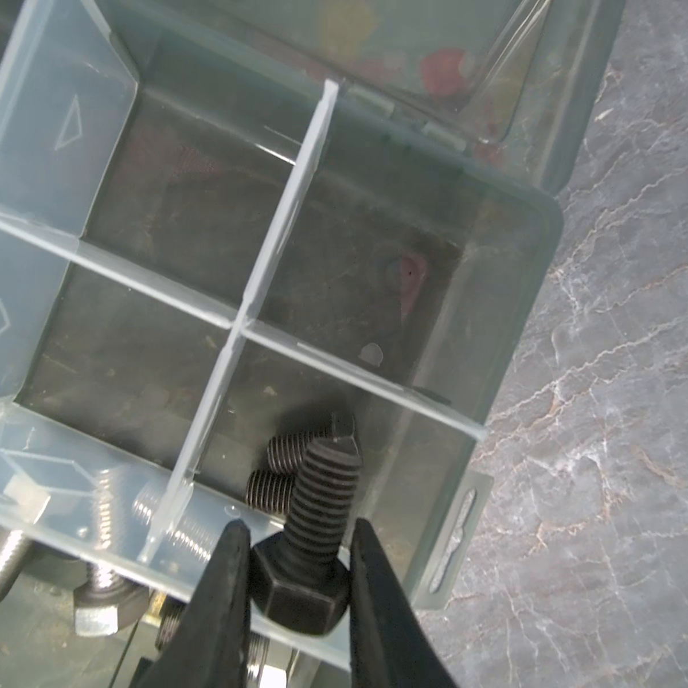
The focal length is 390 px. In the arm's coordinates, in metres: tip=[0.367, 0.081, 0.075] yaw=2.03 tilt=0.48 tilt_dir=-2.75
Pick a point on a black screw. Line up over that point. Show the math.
Black screw: pixel (270, 488)
Going straight down, the gripper lands at: (296, 549)
Error right in the image ≈ -0.008 m
Error up in the image ≈ -0.004 m
Image right, in the arm's axes = (cos(yaw), sin(yaw)) = (cos(2.03), sin(2.03)) = (-0.443, 0.896)
Image up, in the arm's axes = (-sin(yaw), cos(yaw)) = (-0.896, -0.443)
Move = error right * image right + error up * image up = -0.008 * (-0.443, 0.896) + (-0.004) * (-0.896, -0.443) = (0.007, -0.005) m
Goal = tip + move = (0.367, 0.081) + (0.007, -0.005) = (0.374, 0.076) m
Length of the move = sqrt(0.007^2 + (-0.005)^2) = 0.009 m
Lined up to begin with (within 0.02 m)? 0.009 < 0.02, so yes
